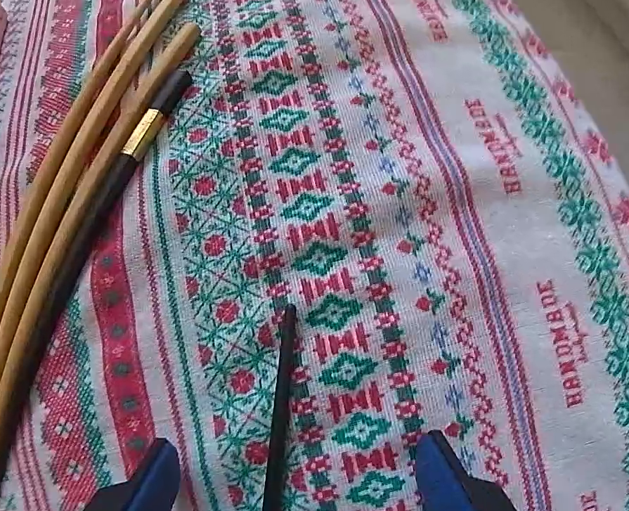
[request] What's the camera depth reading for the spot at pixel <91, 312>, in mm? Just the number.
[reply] 128
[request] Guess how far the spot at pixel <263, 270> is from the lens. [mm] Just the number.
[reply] 129
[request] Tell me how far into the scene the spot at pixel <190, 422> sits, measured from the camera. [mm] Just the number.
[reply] 116
